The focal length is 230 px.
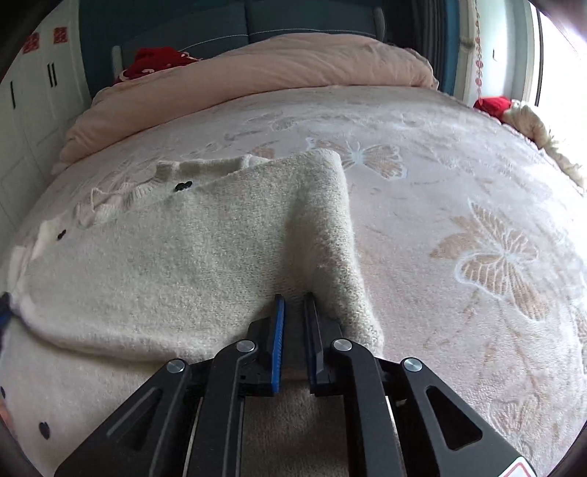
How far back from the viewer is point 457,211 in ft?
0.55

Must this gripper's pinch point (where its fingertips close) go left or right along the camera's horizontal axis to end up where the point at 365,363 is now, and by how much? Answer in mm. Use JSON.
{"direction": "right", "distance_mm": 22}

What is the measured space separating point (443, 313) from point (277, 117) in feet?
1.30

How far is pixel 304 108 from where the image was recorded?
1.355ft

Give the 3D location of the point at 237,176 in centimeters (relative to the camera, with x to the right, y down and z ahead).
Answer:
(-5.1, -6.0, 18.7)

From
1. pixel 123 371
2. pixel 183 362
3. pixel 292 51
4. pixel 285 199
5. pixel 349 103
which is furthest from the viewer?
pixel 292 51

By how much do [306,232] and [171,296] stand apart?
0.09 meters

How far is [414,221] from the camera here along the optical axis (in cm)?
16.0

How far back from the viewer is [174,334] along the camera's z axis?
10.4 centimetres

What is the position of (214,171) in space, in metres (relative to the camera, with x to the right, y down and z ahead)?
(-0.084, -0.077, 0.216)

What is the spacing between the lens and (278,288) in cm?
12.3

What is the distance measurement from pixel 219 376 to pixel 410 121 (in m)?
0.49

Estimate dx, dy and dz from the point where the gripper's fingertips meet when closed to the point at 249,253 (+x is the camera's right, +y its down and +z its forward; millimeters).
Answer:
(-30, -32, 11)

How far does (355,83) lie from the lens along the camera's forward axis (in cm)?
69.3

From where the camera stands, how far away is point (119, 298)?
0.12 metres

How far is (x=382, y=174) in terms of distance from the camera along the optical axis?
20.8 centimetres

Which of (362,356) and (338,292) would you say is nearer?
(362,356)

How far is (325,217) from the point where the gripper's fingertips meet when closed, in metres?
0.06

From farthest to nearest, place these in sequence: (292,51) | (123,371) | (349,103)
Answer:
(292,51) → (349,103) → (123,371)

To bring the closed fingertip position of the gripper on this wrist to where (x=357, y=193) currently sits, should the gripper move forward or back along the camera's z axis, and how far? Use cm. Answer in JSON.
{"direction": "forward", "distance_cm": 5.7}

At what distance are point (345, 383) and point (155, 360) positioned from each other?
98 mm

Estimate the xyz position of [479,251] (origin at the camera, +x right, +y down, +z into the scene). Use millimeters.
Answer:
(143, 4, 134)

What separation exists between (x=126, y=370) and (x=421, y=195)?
0.860 feet

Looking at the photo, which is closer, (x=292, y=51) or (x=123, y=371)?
(x=123, y=371)

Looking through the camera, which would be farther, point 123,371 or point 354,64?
point 354,64

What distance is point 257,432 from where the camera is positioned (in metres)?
0.08

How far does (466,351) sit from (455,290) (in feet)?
0.13
